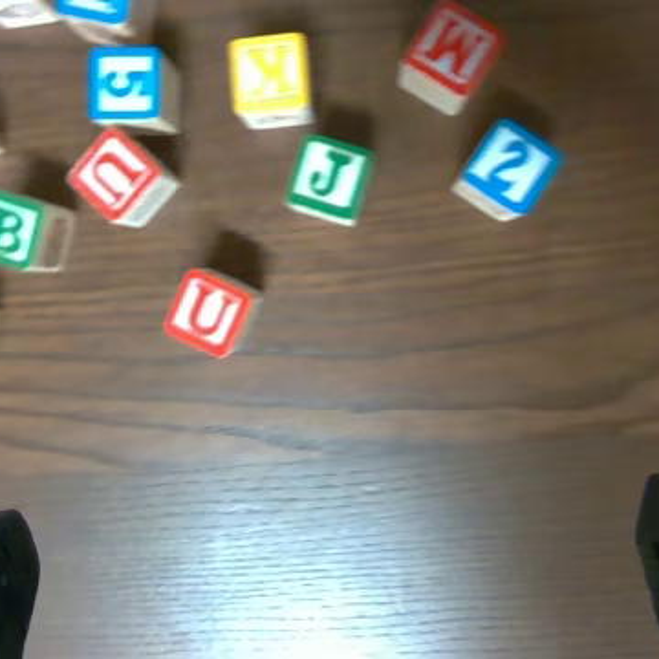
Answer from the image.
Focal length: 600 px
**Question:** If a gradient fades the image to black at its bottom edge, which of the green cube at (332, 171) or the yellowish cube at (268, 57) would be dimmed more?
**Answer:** the green cube

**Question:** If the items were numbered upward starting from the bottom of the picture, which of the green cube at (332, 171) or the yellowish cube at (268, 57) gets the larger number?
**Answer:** the yellowish cube

